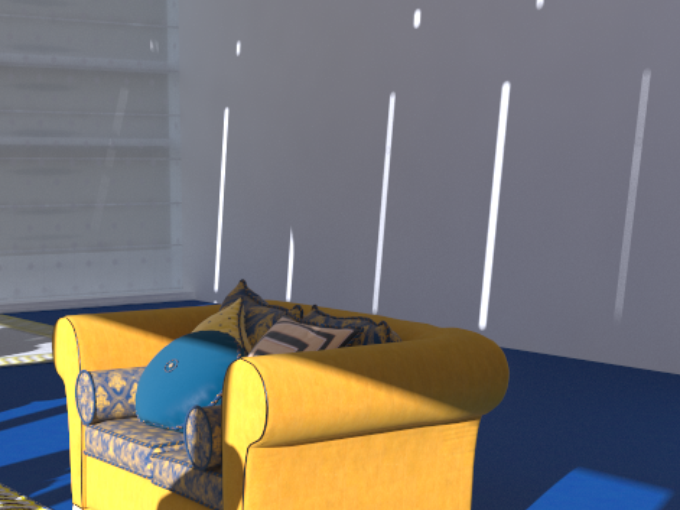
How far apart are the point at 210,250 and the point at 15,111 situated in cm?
256

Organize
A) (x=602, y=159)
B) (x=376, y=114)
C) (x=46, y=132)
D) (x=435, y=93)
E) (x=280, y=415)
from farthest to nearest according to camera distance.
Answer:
(x=46, y=132) > (x=376, y=114) > (x=435, y=93) > (x=602, y=159) > (x=280, y=415)

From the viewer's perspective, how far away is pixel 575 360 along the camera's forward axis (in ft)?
31.5

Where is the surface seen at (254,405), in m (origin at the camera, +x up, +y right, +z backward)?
(-0.46, -0.26, -3.96)

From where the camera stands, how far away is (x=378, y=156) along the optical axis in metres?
11.7

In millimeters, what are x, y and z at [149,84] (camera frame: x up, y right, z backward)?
(1927, -2152, -14608)

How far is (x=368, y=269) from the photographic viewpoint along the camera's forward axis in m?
11.9

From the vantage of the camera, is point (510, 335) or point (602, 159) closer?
point (602, 159)

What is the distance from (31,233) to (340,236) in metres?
3.70

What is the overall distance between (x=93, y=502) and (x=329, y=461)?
138 centimetres

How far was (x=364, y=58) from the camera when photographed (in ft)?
38.8

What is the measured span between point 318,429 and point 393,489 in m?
0.48

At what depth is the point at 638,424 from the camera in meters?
7.13

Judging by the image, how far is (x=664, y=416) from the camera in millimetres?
7334

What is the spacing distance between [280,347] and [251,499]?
27.1 inches

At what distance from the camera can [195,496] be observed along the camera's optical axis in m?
4.35

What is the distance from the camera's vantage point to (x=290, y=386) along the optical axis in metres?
3.98

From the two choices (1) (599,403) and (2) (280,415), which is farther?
(1) (599,403)

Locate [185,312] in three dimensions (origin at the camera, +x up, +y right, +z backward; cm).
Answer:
(-25, -66, -556)

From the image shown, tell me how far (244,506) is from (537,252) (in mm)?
6265

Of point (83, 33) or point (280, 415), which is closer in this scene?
point (280, 415)

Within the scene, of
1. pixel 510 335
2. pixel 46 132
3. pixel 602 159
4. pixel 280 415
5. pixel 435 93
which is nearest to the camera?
pixel 280 415

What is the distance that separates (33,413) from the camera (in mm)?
7712
